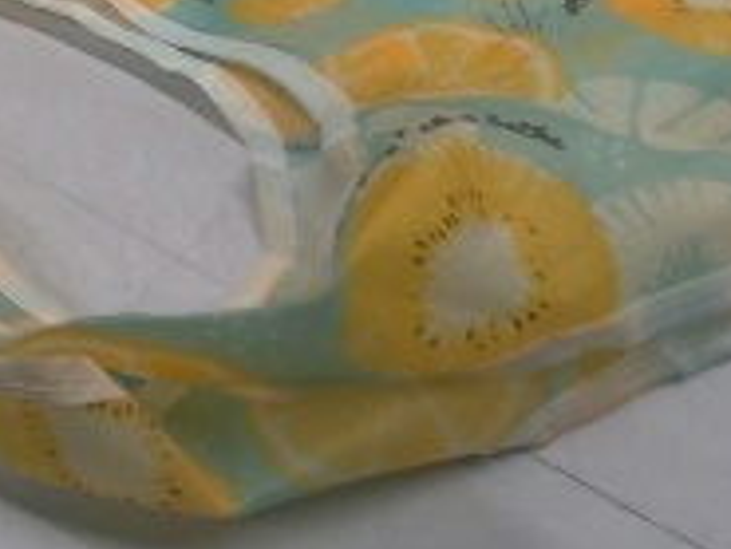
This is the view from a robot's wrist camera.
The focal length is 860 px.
> Please report the distance between the lens and the point at x=543, y=41.
A) 14 centimeters
B) 20 centimeters
B) 20 centimeters
> How far is the point at x=638, y=377 from me, looking through this camera?
A) 15 centimeters
B) 24 centimeters
A) 15 centimeters
> Please determine how far apart the point at x=543, y=41 and the point at x=21, y=365 are.
A) 14 centimeters
B) 9 centimeters
C) 6 centimeters
D) 4 centimeters
A) 14 centimeters
> what is distance of the point at x=582, y=396 to the camera
A) 28 centimeters
B) 15 centimeters
B) 15 centimeters
> How far is the point at x=21, y=365 from me, looking through this camera?
A) 12 centimeters
B) 65 centimeters
C) 21 centimeters
D) 37 centimeters
A) 12 centimeters
> Give me the range from the camera to the point at x=535, y=159.
A) 1 centimeter
B) 3 centimeters
C) 14 centimeters
D) 7 centimeters
C) 14 centimeters
